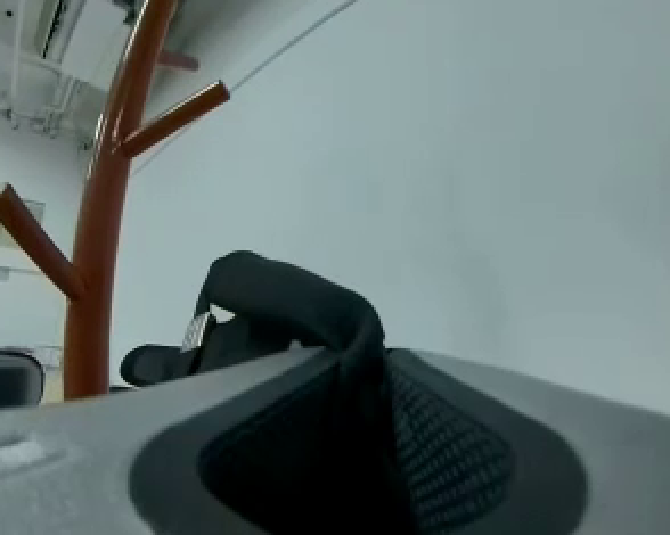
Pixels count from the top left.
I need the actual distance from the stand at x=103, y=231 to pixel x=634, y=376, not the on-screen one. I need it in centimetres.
61.6
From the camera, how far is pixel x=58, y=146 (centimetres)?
334.9
